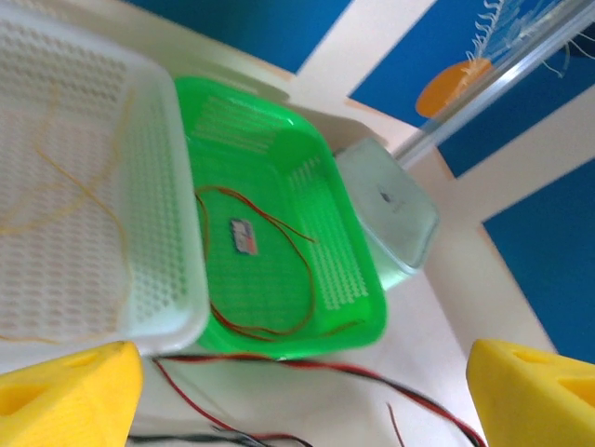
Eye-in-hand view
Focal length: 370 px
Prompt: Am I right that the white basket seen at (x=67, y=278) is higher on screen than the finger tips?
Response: Yes.

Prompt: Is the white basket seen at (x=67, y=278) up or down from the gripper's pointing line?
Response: Move the gripper down.

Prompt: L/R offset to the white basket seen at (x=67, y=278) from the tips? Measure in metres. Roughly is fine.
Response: 0.22 metres left.

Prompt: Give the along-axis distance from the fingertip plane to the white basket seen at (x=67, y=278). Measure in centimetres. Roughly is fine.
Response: 22 centimetres from the fingertips.

